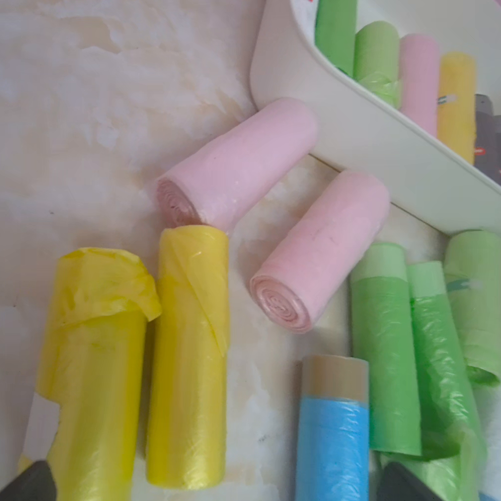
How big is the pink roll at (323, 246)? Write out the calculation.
True span ≈ 13.4 cm
Endpoints: (270, 318), (375, 178)
Apparent span = √((375 − 270)² + (318 − 178)²) = 175 px
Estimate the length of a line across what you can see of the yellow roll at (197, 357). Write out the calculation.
True span ≈ 3.8 cm
Endpoints: (154, 356), (226, 358)
Apparent span = √((226 − 154)² + (358 − 356)²) = 72 px
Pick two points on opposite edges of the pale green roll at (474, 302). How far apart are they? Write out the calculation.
True span ≈ 13.6 cm
Endpoints: (474, 230), (476, 384)
Apparent span = √((476 − 474)² + (384 − 230)²) = 154 px
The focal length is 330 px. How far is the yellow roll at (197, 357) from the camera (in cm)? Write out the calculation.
Depth = focal length × true span ÷ apparent span = 330 × 3.8 ÷ 72 = 17.4 cm
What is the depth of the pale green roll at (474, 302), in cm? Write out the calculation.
Depth = focal length × true span ÷ apparent span = 330 × 13.6 ÷ 154 = 29.1 cm
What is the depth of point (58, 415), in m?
0.141
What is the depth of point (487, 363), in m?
0.267
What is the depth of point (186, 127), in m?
0.257
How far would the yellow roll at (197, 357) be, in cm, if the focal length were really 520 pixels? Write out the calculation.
Depth = focal length × true span ÷ apparent span = 520 × 3.8 ÷ 72 = 27.4 cm
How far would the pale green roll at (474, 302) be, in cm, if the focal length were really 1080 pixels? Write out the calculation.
Depth = focal length × true span ÷ apparent span = 1080 × 13.6 ÷ 154 = 95.4 cm
